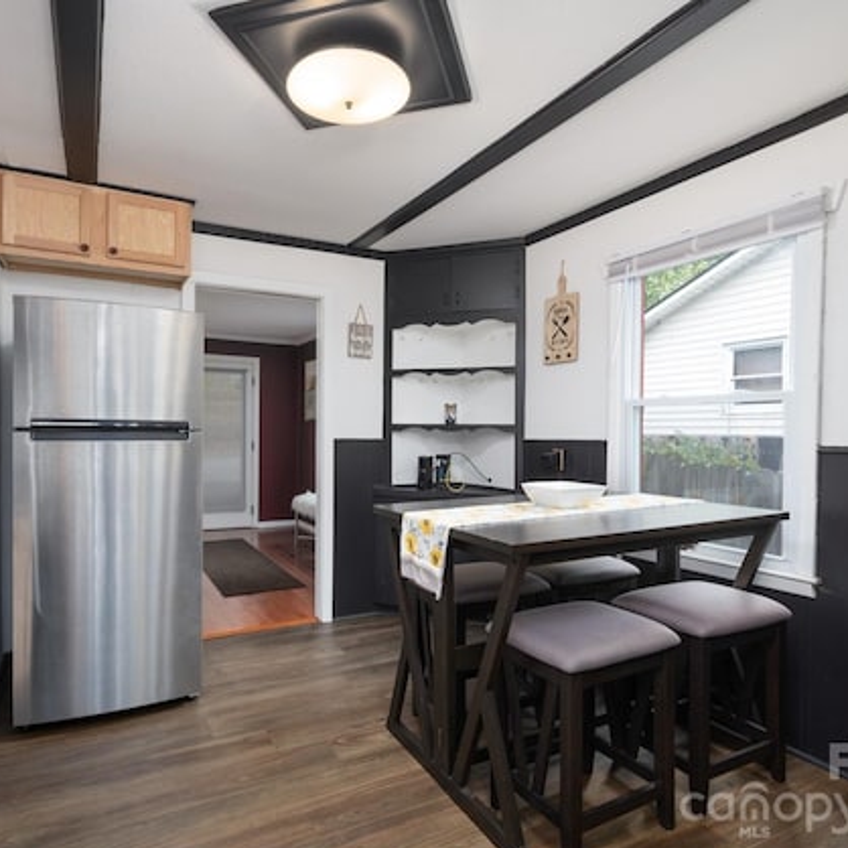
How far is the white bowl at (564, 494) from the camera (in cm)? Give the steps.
Edges: (523, 492), (606, 492)
Actual size ≈ 31.4 cm
Size in the image = 606 − 523 = 83 px
Focal length ≈ 580 px
Distance from the camera = focal length × actual size ÷ size in the image = 580 × 31.4 ÷ 83 = 219.4 cm
